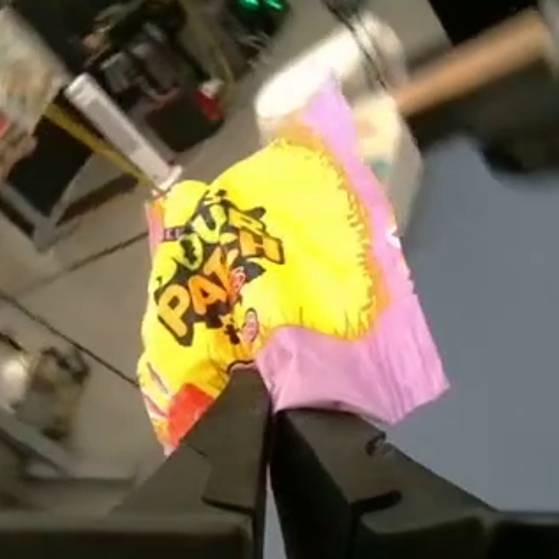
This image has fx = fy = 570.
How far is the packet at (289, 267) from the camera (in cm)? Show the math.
True size: about 5.2 cm
Endpoints: (147, 303), (398, 240)
Apparent size = sqrt((398 - 147)^2 + (303 - 240)^2) = 259 px
Distance = focal length * true size / apparent size = 570 * 5.2 / 259 = 11.4 cm
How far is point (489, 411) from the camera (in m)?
0.379
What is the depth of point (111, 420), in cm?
252.7
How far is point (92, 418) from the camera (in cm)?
265.5
